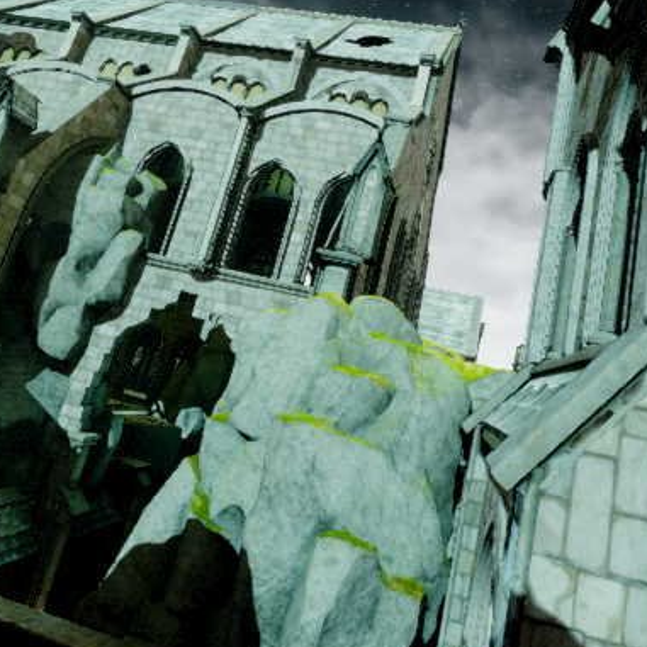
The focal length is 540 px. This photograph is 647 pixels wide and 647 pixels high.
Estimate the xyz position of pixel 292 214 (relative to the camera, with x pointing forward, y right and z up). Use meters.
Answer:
(19.64, -1.07, 4.07)

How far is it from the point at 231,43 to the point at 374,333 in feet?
61.9

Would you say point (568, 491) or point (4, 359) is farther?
point (4, 359)

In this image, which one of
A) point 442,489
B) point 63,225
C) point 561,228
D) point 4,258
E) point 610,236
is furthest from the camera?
point 63,225

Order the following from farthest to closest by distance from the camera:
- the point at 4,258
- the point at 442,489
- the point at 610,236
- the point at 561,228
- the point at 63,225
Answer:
the point at 63,225 → the point at 4,258 → the point at 442,489 → the point at 561,228 → the point at 610,236

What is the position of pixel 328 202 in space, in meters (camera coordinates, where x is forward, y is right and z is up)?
(32.64, 0.38, 7.53)

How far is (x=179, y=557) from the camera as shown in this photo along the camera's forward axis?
12650mm

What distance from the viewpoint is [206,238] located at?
1965 centimetres

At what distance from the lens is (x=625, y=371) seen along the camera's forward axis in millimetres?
4011

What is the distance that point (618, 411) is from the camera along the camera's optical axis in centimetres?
405

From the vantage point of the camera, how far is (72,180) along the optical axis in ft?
66.1

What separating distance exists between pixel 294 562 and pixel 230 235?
1240 cm

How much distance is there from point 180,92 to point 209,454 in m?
15.1

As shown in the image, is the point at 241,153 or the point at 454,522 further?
the point at 241,153

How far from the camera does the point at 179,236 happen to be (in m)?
20.6

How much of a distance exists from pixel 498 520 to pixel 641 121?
5.59 metres

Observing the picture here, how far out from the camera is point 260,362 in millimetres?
13435

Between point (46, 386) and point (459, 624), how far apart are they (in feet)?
52.0

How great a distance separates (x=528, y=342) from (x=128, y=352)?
3204cm

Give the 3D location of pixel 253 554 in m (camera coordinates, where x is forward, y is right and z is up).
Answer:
(11.22, -1.24, -4.21)

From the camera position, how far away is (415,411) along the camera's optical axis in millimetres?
10992

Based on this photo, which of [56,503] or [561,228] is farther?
[56,503]

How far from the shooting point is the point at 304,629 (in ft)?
31.3
